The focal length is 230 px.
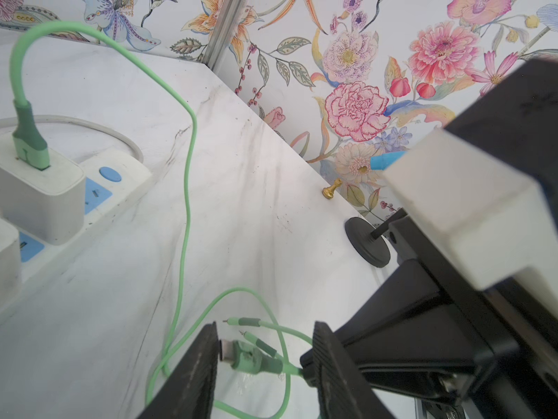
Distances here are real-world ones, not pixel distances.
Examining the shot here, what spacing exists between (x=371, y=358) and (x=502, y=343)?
0.154 feet

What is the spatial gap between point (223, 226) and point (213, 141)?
0.179 meters

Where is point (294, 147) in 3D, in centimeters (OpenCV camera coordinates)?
(4.4, -17.2, 70.1)

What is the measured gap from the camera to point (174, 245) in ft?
0.806

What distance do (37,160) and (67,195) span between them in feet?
0.070

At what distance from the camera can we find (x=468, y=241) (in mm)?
54

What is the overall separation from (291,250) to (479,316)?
0.267m

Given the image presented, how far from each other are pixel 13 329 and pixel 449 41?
74.6 cm

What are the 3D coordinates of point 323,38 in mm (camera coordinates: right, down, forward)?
(108, -395, 577)

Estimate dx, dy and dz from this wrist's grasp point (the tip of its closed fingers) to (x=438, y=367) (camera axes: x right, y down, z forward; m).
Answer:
(0.067, 0.010, 0.001)

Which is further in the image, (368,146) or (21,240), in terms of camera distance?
(368,146)

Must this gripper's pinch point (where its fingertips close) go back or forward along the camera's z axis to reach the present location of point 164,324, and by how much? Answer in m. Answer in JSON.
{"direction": "forward", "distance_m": 0.101}

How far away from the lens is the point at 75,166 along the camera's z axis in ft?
0.454

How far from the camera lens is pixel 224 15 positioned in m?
0.617

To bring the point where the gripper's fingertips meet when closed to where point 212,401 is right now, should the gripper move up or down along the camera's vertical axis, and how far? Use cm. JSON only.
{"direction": "down", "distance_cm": 1.8}

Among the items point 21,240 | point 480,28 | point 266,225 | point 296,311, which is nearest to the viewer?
point 21,240

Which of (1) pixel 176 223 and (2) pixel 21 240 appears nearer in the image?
(2) pixel 21 240

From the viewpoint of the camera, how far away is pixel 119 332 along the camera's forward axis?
175 millimetres

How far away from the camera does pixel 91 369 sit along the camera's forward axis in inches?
6.07

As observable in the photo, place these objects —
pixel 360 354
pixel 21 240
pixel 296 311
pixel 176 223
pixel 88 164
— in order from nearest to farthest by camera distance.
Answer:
pixel 360 354
pixel 21 240
pixel 88 164
pixel 176 223
pixel 296 311

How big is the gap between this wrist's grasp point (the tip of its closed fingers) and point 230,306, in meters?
0.160

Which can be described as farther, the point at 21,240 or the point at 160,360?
the point at 160,360

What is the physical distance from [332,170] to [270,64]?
0.326 m

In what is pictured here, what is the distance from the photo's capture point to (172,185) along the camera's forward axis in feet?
0.972

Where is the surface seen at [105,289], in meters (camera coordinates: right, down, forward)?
(-0.142, 0.061, 0.185)

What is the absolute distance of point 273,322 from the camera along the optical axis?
0.861 feet

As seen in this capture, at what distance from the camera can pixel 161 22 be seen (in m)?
0.502
